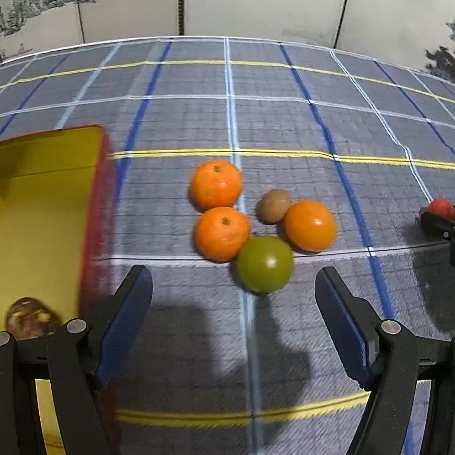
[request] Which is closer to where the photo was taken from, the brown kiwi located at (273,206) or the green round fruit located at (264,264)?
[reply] Pretty sure it's the green round fruit.
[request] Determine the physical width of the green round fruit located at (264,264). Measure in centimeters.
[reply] Around 3.7 centimeters across.
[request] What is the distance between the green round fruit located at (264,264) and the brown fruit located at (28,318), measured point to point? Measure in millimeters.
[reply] Approximately 152 millimeters.
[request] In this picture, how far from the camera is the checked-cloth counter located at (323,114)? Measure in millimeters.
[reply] Depth: 322 millimeters.
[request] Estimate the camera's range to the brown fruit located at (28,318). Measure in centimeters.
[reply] Roughly 12.7 centimeters from the viewpoint.
